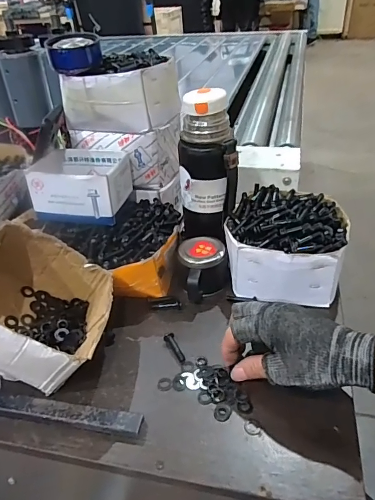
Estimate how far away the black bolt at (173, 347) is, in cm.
45.1
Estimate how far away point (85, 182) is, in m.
0.511
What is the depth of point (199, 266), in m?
0.492
